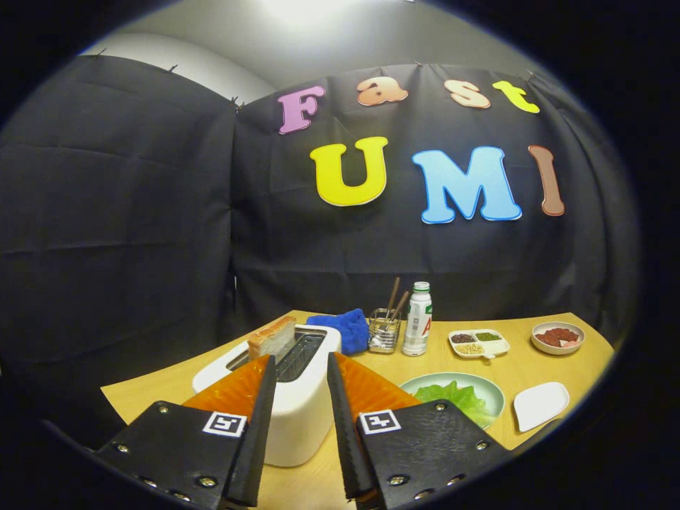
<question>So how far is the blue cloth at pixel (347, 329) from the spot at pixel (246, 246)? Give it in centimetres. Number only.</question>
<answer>67.8</answer>
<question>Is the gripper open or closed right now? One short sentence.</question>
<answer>The gripper is open, with a gap between its two fingers.</answer>
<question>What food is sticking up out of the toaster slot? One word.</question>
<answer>Bread</answer>
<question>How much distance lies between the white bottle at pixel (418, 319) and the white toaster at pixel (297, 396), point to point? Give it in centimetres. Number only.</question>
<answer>40.1</answer>
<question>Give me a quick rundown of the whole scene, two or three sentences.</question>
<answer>A two-fingered gripper with orange and black parts is over a light wooden table holding a white toaster with bread in it, a blue cloth, a wire basket with sticks, and a white bottle. To the right are a plate of leafy greens, a divided dish of small foods, a bowl of reddish food and an empty-looking white dish. Black curtains hang behind the table with colorful letters spelling "Fast UMI".</answer>
